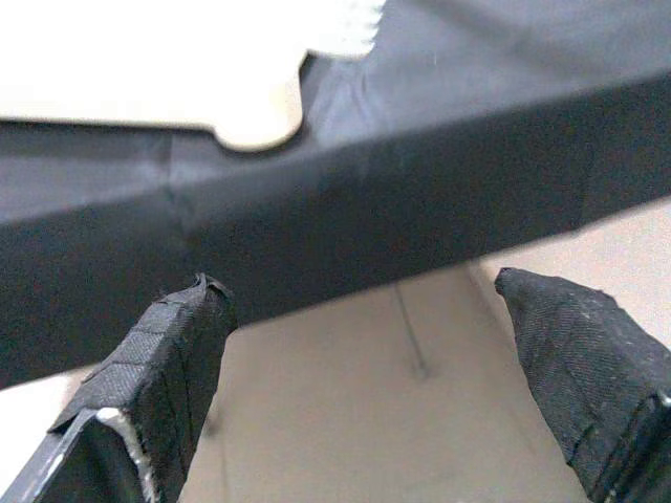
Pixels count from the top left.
[INFO] the spot at <631, 180> depth (from camera) (cm): 25.4
[INFO] measured depth of the spot at <186, 216> (cm): 21.7
[INFO] the spot at <137, 465> observed depth (cm): 6.3
[INFO] estimated depth of the spot at <597, 183> (cm): 25.2
[INFO] distance from camera to the spot at <596, 442> (cm): 7.0
